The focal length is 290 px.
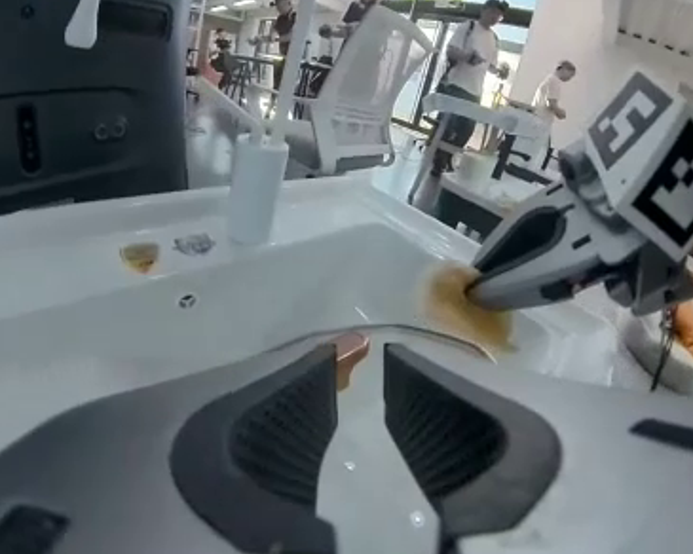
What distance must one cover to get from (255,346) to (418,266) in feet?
0.826

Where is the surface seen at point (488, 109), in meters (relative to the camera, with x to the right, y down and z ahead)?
(0.821, -0.911, 1.312)

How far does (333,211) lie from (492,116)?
1.450 meters

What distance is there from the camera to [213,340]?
1.071 ft

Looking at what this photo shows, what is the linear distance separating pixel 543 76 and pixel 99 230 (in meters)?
5.045

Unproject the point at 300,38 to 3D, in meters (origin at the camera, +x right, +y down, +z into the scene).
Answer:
(-0.046, -0.220, 0.205)

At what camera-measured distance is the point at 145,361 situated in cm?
27.0

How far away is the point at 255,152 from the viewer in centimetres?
25.1

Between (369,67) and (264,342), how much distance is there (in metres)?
0.861

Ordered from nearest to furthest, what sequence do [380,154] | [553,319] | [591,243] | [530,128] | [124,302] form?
[591,243]
[124,302]
[553,319]
[380,154]
[530,128]

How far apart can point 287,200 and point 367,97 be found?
0.740 metres

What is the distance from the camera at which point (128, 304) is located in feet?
0.771

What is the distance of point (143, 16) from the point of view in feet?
0.806

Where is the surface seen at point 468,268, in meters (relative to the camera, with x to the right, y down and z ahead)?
(0.095, -0.004, 0.217)

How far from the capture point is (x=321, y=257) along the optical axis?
390 millimetres

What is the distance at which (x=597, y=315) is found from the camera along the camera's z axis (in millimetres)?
310

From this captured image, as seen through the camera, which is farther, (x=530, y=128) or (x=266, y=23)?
(x=266, y=23)

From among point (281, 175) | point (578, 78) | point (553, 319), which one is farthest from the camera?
point (578, 78)

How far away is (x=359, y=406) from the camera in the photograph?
0.383 m

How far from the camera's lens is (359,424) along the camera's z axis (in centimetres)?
36.6

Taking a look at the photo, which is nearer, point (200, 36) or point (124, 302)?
point (124, 302)

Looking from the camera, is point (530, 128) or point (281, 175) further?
point (530, 128)

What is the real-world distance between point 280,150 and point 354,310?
0.294 metres
